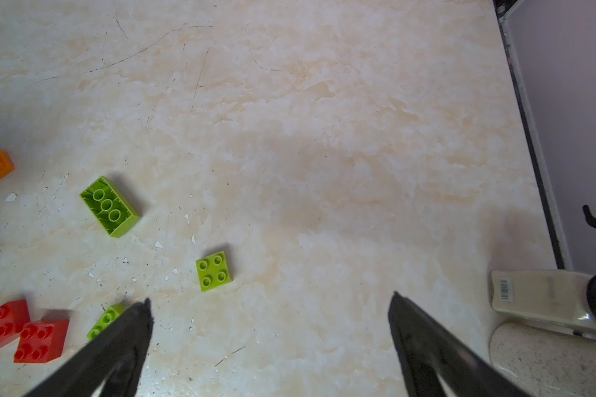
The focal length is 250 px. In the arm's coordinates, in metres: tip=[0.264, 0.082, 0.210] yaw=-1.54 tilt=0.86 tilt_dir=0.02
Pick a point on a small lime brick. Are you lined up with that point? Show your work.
Small lime brick: at (213, 269)
Spot straight below the gripper: (269, 293)
Gap right in the image ≈ -0.061 m
Gap up in the image ≈ 0.023 m
Image right, in the arm's axes = (cos(yaw), sin(yaw)) = (cos(-1.54), sin(-1.54)) = (0.031, -1.000)
Image up, in the arm's axes = (-sin(yaw), cos(yaw)) = (1.000, 0.031)
Move = gap right × image right + gap up × image up = -0.061 × (0.031, -1.000) + 0.023 × (1.000, 0.031) = (0.021, 0.062) m
Target = tip + move = (0.264, 0.082) + (0.021, 0.062) = (0.285, 0.144) m
Length of the move = √(0.021² + 0.062²) = 0.065 m
Lined up (within 0.02 m)? 0.065 ≥ 0.02, so no
